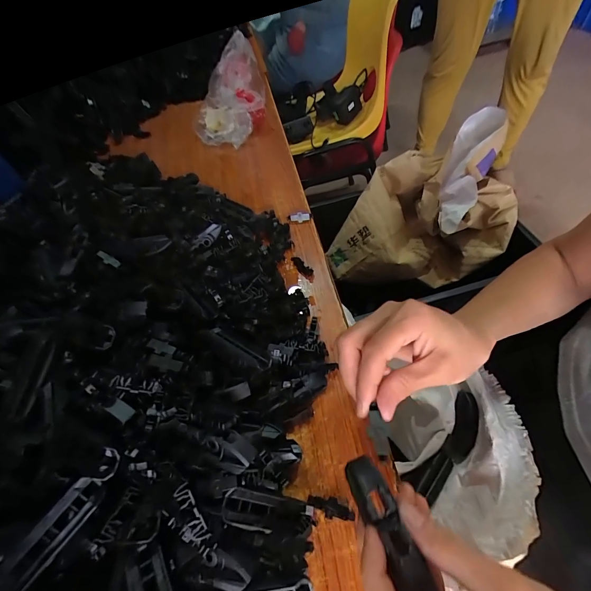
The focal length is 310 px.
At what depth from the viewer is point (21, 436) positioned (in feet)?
0.78

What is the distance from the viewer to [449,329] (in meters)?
0.20

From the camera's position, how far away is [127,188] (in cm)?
44.4

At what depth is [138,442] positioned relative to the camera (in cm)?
21.6

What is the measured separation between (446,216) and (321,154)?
0.41 m

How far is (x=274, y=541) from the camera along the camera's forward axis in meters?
0.20

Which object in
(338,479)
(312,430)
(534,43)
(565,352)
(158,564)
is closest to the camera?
(158,564)

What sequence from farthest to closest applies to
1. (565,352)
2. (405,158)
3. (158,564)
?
(405,158)
(565,352)
(158,564)

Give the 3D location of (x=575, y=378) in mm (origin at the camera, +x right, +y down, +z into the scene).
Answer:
(262, 78, 287)

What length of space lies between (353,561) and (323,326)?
7.38 inches

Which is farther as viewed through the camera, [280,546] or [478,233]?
[478,233]

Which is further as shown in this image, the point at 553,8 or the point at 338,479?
the point at 553,8

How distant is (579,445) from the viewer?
274 millimetres

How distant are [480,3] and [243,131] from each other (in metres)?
0.87

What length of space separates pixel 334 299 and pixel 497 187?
25.80 inches

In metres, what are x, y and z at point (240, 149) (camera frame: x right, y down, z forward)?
(-0.101, -0.268, 0.564)

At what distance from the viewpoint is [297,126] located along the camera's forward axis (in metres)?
0.93

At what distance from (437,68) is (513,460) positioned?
1.28m

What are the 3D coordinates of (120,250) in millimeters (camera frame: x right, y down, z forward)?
(-202, -52, 354)

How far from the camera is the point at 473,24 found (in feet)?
3.00

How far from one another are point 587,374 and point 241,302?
1.088 feet

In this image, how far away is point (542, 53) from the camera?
917 mm

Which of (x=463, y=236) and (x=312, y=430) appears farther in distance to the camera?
(x=463, y=236)
